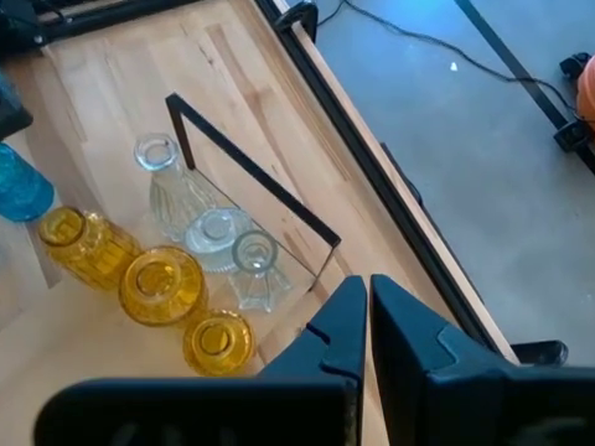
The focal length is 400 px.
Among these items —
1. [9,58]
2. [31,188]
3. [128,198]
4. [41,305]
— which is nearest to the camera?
[41,305]

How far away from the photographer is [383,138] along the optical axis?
1.594m

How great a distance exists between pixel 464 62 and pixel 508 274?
0.981 m

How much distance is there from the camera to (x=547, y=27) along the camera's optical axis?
1.880m

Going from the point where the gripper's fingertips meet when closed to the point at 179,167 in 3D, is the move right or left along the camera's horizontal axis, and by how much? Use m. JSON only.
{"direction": "left", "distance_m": 0.121}

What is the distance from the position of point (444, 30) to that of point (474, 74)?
272 mm

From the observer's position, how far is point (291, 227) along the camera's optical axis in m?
0.522

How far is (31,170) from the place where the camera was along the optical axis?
1.545ft

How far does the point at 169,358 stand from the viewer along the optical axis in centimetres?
41.7

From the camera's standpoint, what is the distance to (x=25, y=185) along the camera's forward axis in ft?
1.514

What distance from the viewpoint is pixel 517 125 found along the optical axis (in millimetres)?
1662

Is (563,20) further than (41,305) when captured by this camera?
Yes

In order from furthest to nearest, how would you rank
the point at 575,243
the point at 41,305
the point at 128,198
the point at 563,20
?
the point at 563,20 > the point at 575,243 > the point at 128,198 > the point at 41,305

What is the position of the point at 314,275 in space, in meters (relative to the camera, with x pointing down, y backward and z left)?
(0.061, -0.464, -0.020)

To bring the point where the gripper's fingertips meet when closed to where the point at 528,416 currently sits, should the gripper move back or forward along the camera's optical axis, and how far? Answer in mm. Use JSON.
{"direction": "back", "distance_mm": 74}

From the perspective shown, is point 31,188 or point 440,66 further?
point 440,66

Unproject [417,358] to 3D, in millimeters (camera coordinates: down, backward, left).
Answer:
(21, -62, -19)

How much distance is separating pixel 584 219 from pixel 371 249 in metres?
1.464

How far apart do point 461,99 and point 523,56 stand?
1.471 ft

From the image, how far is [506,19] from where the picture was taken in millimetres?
1879

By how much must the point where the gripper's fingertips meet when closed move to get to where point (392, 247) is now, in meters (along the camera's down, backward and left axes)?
(0.013, -0.414, -0.106)

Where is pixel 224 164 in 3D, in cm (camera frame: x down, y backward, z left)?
(-7.9, -54.7, 9.6)

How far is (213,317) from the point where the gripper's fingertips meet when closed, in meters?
0.263

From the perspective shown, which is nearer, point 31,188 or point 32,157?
point 31,188

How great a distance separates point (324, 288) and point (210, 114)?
0.947 ft

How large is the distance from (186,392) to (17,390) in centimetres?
46.7

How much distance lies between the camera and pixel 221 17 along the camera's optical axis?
63.4 centimetres
